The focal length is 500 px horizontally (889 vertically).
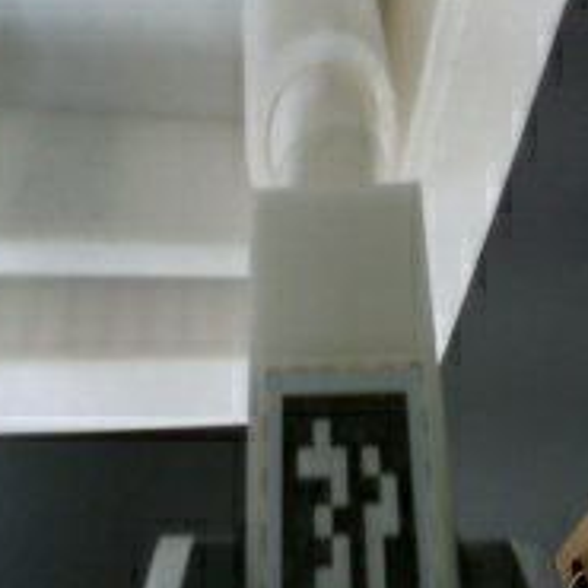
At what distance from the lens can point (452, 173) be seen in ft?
0.402

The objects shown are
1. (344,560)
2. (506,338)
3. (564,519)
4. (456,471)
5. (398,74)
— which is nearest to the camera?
(344,560)

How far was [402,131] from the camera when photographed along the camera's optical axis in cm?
12.2

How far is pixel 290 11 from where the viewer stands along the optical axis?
0.093 meters

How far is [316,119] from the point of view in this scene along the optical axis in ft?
0.299

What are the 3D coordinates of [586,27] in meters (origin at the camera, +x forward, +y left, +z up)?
(0.143, -0.084, 0.043)

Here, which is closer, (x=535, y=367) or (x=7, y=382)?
(x=7, y=382)

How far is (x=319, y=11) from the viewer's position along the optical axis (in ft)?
0.301

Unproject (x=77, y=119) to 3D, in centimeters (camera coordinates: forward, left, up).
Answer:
(14.2, 5.9, 2.7)

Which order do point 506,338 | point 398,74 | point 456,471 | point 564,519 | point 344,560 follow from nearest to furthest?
1. point 344,560
2. point 398,74
3. point 506,338
4. point 456,471
5. point 564,519

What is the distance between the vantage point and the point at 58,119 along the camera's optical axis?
0.141 m

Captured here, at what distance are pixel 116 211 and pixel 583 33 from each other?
134 mm

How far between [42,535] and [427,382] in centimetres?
22.9

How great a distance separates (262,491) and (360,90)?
0.046m

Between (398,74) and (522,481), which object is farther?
(522,481)

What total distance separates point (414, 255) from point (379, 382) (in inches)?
0.54

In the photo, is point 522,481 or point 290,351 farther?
point 522,481

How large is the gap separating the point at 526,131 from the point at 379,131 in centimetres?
8.6

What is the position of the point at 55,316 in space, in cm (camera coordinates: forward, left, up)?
(14.2, 6.6, -0.4)

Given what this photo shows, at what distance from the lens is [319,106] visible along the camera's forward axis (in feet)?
0.301

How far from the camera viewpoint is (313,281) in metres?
0.081

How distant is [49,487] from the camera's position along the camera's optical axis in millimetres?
229

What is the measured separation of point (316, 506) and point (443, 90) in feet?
0.214
